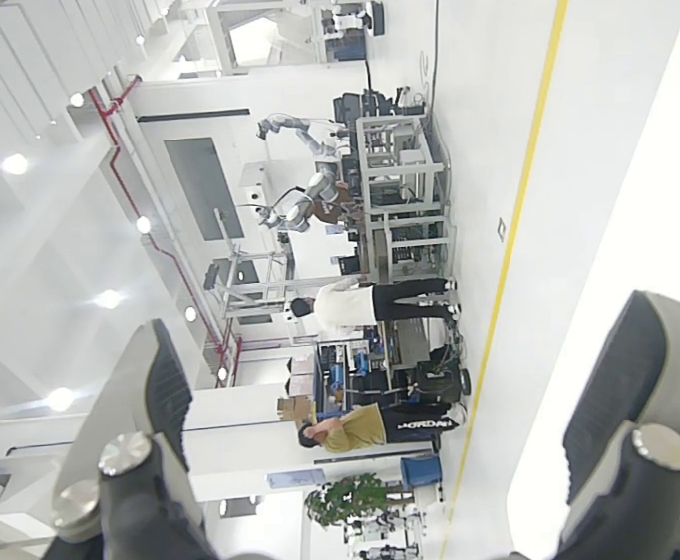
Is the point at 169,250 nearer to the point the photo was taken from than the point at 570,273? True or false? False.
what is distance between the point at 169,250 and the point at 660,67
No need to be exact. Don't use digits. Seven hundred forty-three centimetres.
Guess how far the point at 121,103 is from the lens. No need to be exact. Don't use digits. Six hundred sixty-seven centimetres.
